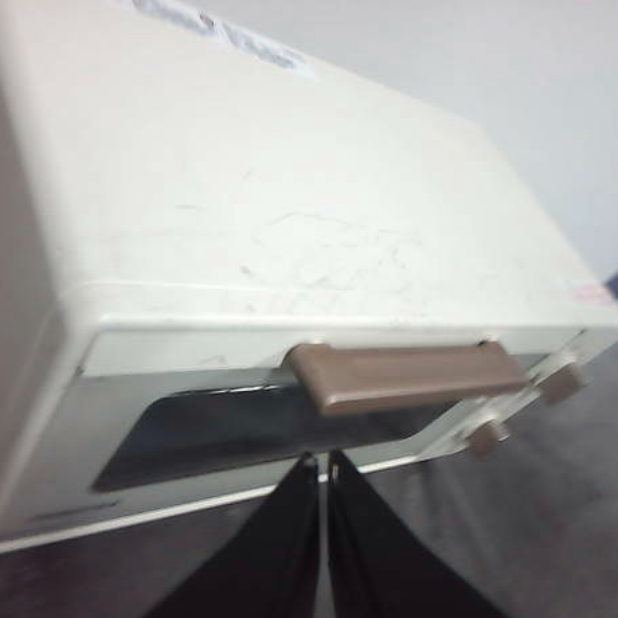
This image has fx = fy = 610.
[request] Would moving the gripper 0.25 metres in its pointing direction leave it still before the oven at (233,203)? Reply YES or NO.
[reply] NO
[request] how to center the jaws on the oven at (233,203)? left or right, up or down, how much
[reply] 0.035 metres to the left and 0.033 metres up
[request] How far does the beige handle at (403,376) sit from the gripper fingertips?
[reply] approx. 0.119 metres
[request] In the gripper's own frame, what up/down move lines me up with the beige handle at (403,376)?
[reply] 0.035 metres down
